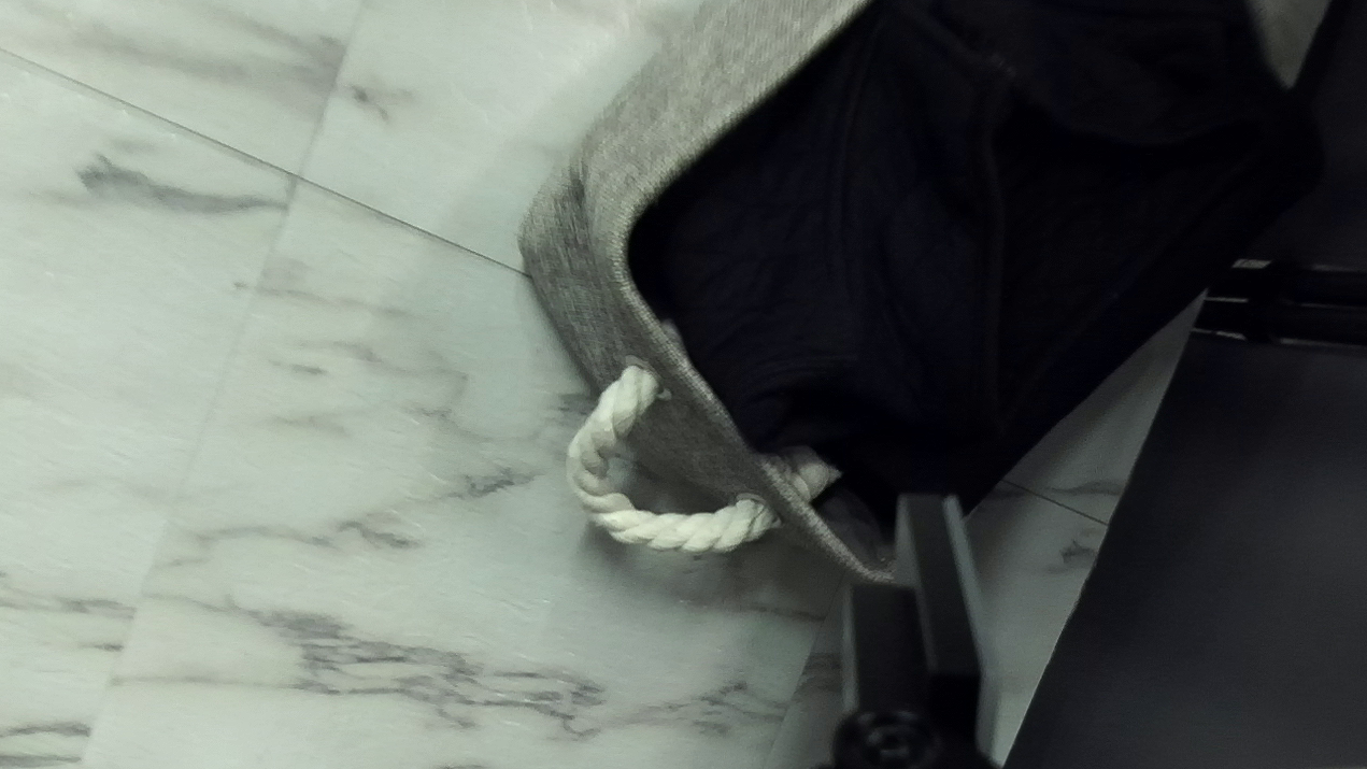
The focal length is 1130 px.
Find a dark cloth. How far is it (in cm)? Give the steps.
Pixel: (985, 194)
Edges: (839, 35), (1132, 351)
Apparent size = √((1132 - 839)² + (351 - 35)²) = 431 px
Physical size ≈ 17.1 cm
Depth = focal length × physical size / apparent size = 1130 × 17.1 / 431 = 44.8 cm
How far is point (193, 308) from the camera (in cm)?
44.8
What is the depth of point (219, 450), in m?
0.46
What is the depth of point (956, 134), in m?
0.40
